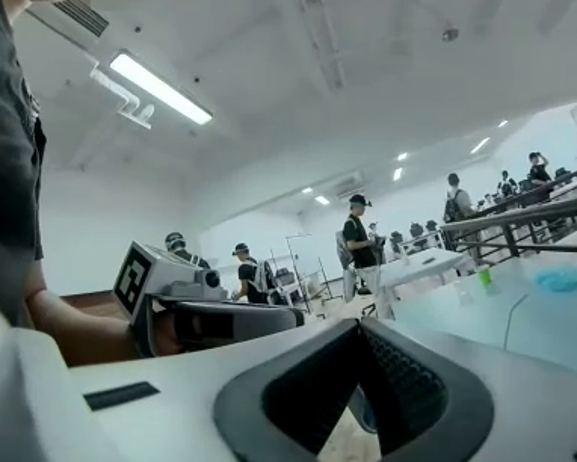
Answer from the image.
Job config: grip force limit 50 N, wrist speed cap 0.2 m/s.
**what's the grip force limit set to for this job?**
50 N

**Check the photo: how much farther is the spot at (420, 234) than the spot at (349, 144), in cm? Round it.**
183 centimetres

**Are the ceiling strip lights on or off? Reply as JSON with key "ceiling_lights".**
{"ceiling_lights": "on"}

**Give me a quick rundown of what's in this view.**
A wide, tilted view of a big white room with strip lights on the ceiling and several people, some wearing caps and backpacks. At left, someone's arm reaches to a handheld device with a black and white square marker on it. There's a pale tabletop at right with a small green item and a light blue item on it, and the gripper's dark ribbed fingers are at the bottom.

